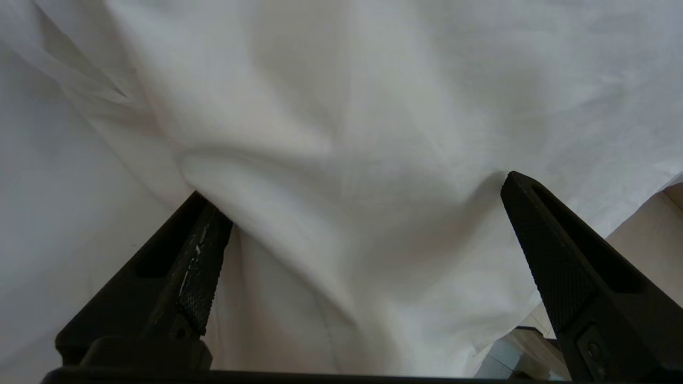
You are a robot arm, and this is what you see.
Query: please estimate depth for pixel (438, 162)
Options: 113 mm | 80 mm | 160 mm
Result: 113 mm
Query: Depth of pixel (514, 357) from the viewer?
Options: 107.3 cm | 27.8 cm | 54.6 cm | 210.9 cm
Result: 54.6 cm
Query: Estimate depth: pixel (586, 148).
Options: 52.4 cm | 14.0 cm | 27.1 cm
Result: 14.0 cm
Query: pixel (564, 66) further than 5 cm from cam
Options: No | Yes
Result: Yes
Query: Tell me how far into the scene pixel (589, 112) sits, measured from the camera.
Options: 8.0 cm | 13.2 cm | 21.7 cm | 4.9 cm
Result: 13.2 cm
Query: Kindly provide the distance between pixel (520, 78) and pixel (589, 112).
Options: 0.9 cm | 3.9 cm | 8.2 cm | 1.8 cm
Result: 3.9 cm
